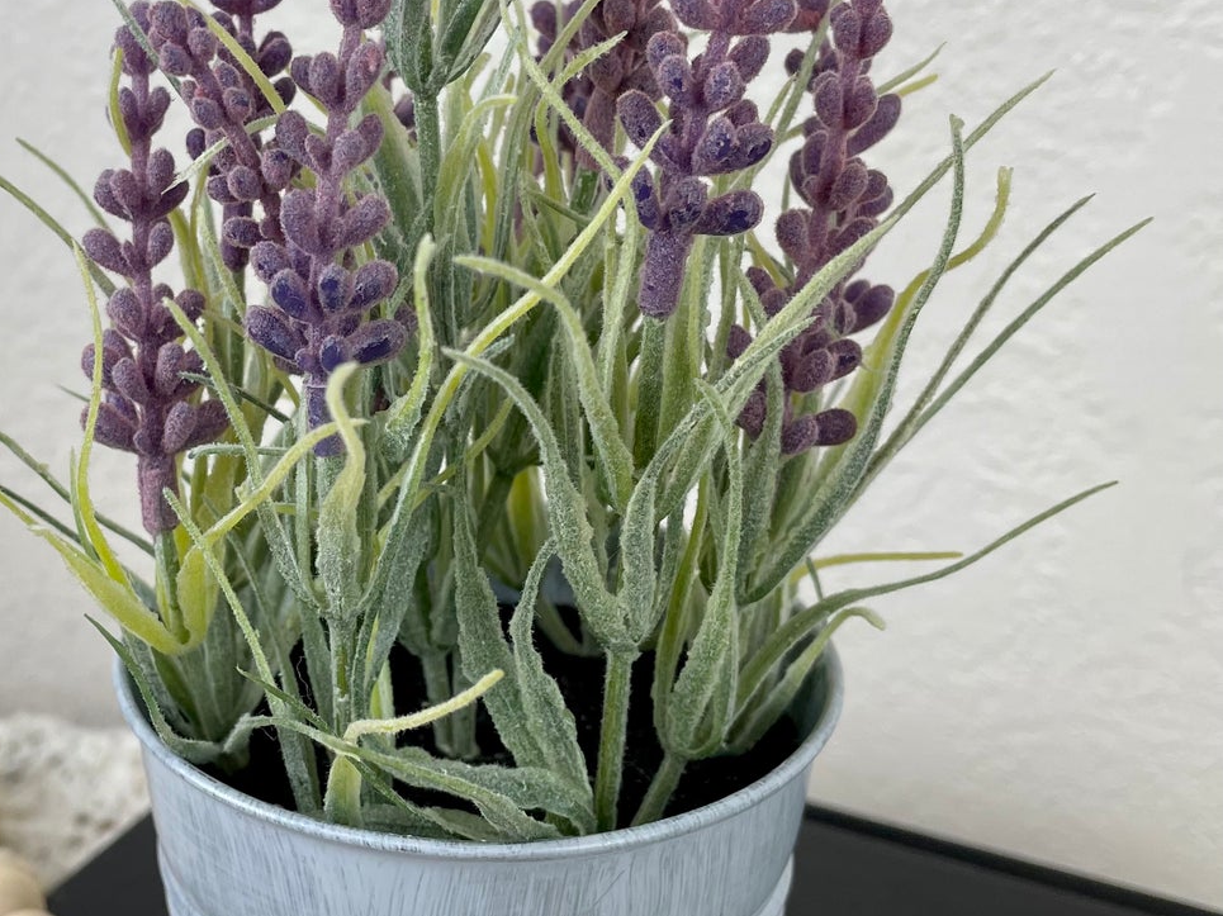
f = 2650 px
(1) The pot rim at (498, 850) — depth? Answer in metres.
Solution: The depth is 0.30 m.
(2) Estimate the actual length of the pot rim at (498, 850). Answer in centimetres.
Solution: I make the pot rim at (498, 850) about 8 cm.
